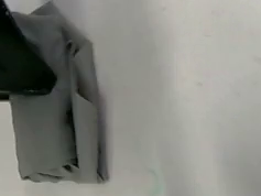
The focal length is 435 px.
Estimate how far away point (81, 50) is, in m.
0.242
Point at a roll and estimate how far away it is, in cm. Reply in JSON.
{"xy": [62, 107], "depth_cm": 23.8}
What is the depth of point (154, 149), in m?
0.211
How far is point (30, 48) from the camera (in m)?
0.229
